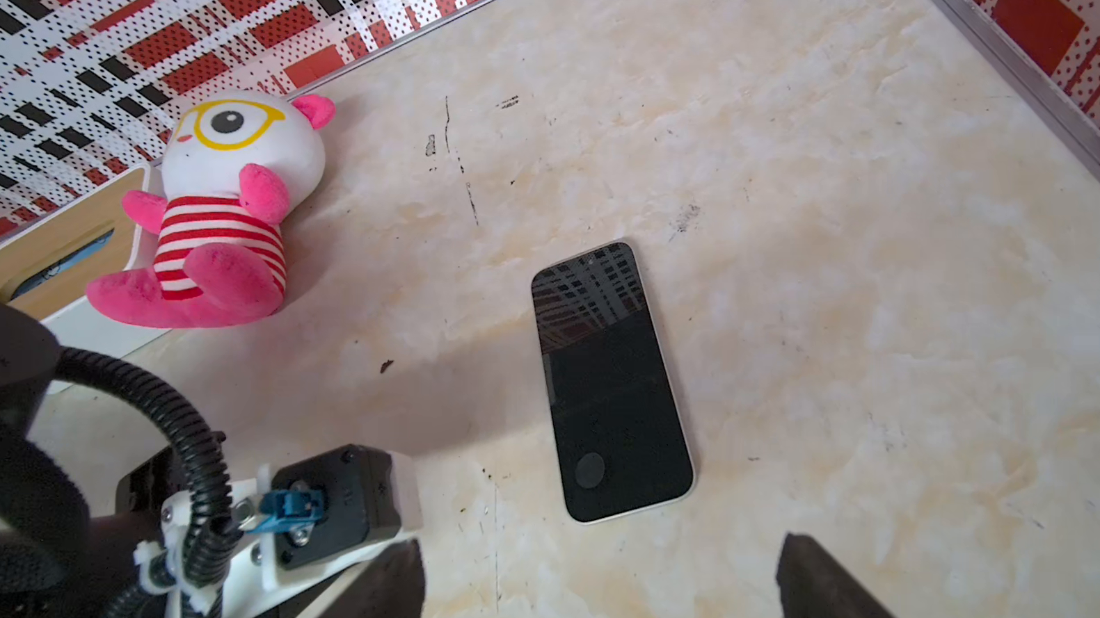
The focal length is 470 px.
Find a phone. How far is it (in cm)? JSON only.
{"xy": [623, 459], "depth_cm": 25.2}
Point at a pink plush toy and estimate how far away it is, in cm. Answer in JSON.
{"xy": [243, 158], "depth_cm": 34.8}
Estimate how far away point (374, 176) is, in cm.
41.2
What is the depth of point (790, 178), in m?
0.300
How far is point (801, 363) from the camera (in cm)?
25.3
